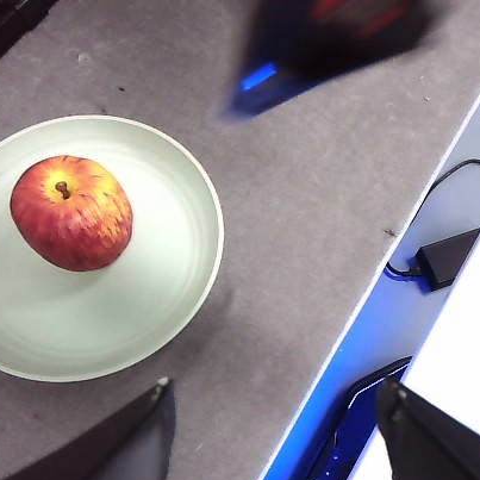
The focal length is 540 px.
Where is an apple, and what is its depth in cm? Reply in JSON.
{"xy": [69, 207], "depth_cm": 33.3}
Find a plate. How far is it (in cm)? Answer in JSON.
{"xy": [43, 322], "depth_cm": 37.7}
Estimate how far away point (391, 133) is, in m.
0.434
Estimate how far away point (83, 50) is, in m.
0.456
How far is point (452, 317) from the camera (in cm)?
37.9
